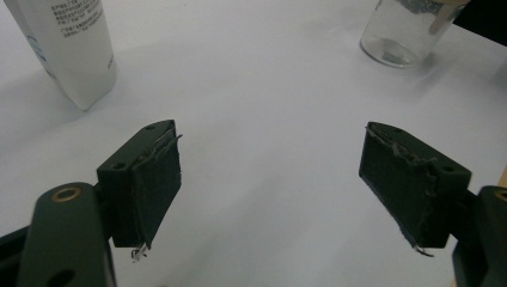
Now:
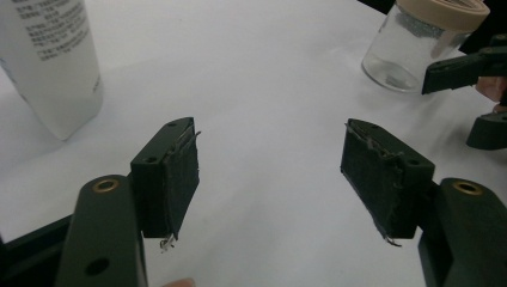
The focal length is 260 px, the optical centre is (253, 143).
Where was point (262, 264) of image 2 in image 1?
[257, 214]
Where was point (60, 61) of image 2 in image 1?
[79, 38]
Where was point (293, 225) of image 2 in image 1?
[286, 183]
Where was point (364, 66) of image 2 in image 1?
[362, 44]
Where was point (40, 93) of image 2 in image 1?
[63, 67]
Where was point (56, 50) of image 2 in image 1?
[76, 28]
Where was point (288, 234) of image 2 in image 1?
[281, 191]
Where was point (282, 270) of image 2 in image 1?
[275, 219]
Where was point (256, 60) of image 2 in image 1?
[258, 40]
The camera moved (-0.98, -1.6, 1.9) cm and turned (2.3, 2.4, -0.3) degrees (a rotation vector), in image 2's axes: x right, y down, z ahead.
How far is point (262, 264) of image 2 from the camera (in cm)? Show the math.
Match in image 1: (257, 214)
Lens distortion: small
With the camera's turn undone = (257, 214) rotated by (-2.3, -2.4, 0.3) degrees = (246, 225)
Parallax in y = 225 − 264 = -39 px
Pixels from centre = 225 − 143 = 82 px
Depth = (focal length × move down − pixels from centre × move ahead) ÷ parallax = (260 × (-1.6) − 82 × 1.9) ÷ (-39) = (-416 − 155.8) ÷ (-39) = -571.8 ÷ (-39) = 14.7 cm
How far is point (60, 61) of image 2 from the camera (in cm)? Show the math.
Match in image 1: (79, 38)
Lens distortion: small
With the camera's turn undone = (79, 38) rotated by (-2.3, -2.4, 0.3) degrees = (66, 46)
Parallax in y = 46 − 61 = -15 px
Pixels from centre = 46 − 143 = -97 px
Depth = (focal length × move down − pixels from centre × move ahead) ÷ parallax = (260 × (-1.6) − (-97) × 1.9) ÷ (-15) = (-416 − (-184.3)) ÷ (-15) = -231.7 ÷ (-15) = 15.4 cm
